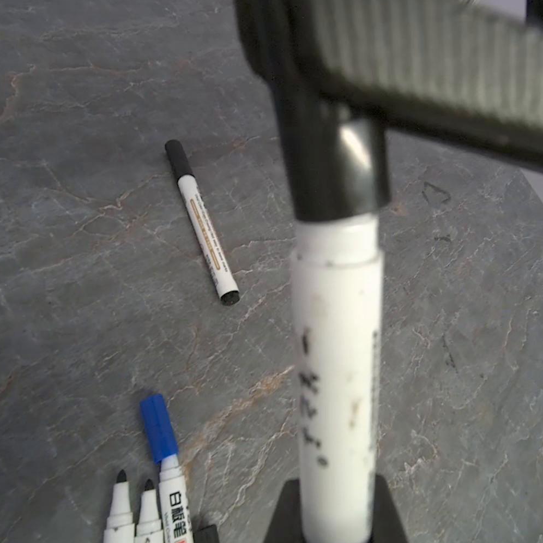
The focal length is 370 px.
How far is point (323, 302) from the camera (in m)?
0.050
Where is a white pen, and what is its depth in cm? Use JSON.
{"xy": [222, 277], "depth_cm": 26.5}
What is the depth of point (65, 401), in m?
0.206
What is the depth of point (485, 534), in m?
0.287
